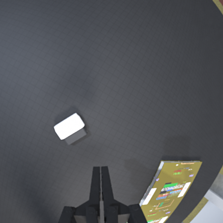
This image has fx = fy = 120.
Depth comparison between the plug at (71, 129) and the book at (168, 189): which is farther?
Of the plug at (71, 129) and the book at (168, 189), the camera is farther from the book.
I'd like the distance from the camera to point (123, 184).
Point (123, 184) lies at roughly 20.1 cm from the camera.
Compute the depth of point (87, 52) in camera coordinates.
As far as I can tell, point (87, 52) is 15.6 cm from the camera.
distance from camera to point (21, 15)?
Seen from the camera, point (21, 15) lies at a depth of 11.5 cm.
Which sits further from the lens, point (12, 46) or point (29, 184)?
Of point (29, 184) and point (12, 46), the one sitting further away is point (29, 184).
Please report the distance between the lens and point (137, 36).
The range from the camera to point (137, 36) is 17.3 cm.
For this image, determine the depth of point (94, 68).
Along the camera's viewing axis, point (94, 68) is 16.1 cm out.
